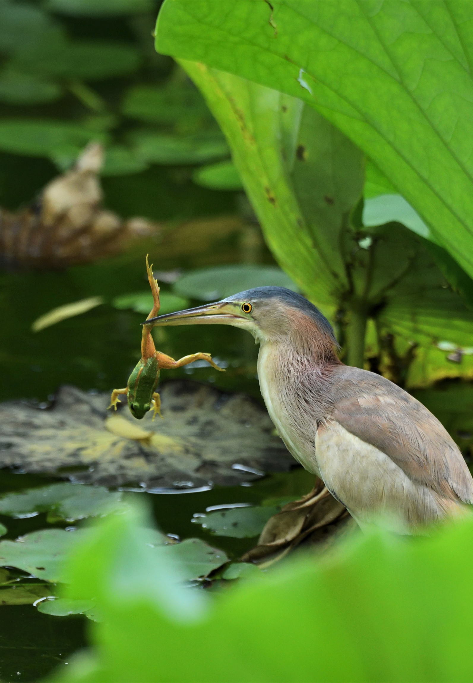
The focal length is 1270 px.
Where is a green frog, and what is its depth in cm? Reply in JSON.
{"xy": [151, 367], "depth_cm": 61.4}
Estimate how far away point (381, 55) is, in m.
0.563
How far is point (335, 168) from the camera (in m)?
0.667
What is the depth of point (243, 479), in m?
0.670
